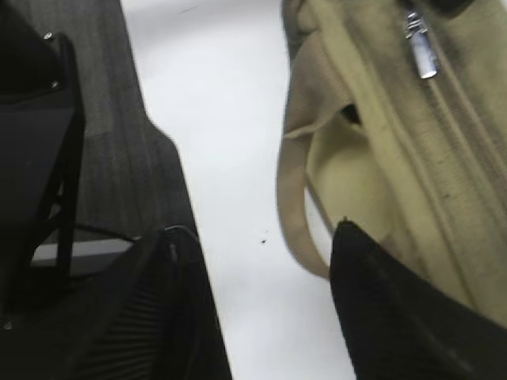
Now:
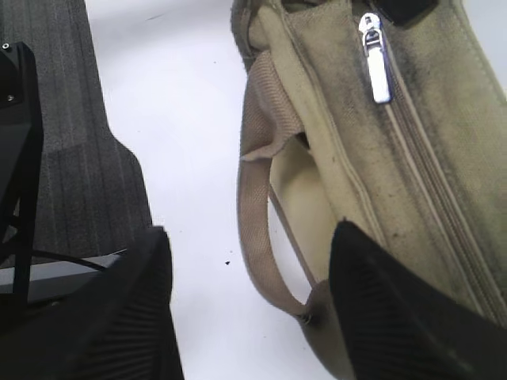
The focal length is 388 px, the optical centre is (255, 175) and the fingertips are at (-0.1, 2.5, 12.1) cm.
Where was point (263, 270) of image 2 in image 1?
[300, 245]
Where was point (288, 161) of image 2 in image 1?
[324, 144]
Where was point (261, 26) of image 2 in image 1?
[311, 10]
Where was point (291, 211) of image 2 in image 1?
[327, 188]
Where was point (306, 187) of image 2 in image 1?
[344, 163]
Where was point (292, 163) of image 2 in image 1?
[328, 145]
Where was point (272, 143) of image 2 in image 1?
[316, 120]
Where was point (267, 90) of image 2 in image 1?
[316, 67]
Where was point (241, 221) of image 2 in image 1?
[279, 199]
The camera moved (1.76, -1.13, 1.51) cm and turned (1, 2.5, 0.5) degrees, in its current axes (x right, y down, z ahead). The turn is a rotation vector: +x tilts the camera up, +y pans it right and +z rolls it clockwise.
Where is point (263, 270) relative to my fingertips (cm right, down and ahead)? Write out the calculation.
In image 1: (300, 245)
Lens distortion: small
Without the rotation = (300, 245) rotated by (-1, -2.5, -0.5) degrees = (284, 251)
Parallax in x = 284 − 263 = 21 px
Pixels from centre = 284 − 255 = 29 px
Depth = (focal length × move right − pixels from centre × move ahead) ÷ parallax = (388 × 1.76 − 29 × 1.51) ÷ 21 = (682.88 − 43.79) ÷ 21 = 639.09 ÷ 21 = 30.4 cm
Right of the camera = (x − centre x) × depth ÷ focal length = (263 − 255) × 30.4 ÷ 388 = 0.6 cm
Down from the camera = (y − centre y) × depth ÷ focal length = (270 − 175) × 30.4 ÷ 388 = 7.4 cm
Offset = (right, down, depth) − fingertips = (0.6, 7.4, 30.4) − (-0.1, 2.5, 12.1) = (0.7, 4.9, 18.3) cm
Would closing now pinch that exact spot? no
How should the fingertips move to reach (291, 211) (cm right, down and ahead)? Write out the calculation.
In image 1: (327, 188)
Lens distortion: small
Without the rotation = (327, 188) rotated by (-1, -2.5, -0.5) degrees = (310, 194)
Parallax in x = 310 − 291 = 19 px
Pixels from centre = 310 − 255 = 55 px
Depth = (focal length × move right − pixels from centre × move ahead) ÷ parallax = (388 × 1.76 − 55 × 1.51) ÷ 19 = (682.88 − 83.05) ÷ 19 = 599.83 ÷ 19 = 31.6 cm
Right of the camera = (x − centre x) × depth ÷ focal length = (291 − 255) × 31.6 ÷ 388 = 2.9 cm
Down from the camera = (y − centre y) × depth ÷ focal length = (211 − 175) × 31.6 ÷ 388 = 2.9 cm
Offset = (right, down, depth) − fingertips = (2.9, 2.9, 31.6) − (-0.1, 2.5, 12.1) = (3.0, 0.4, 19.5) cm
Would closing now pinch that exact spot? no
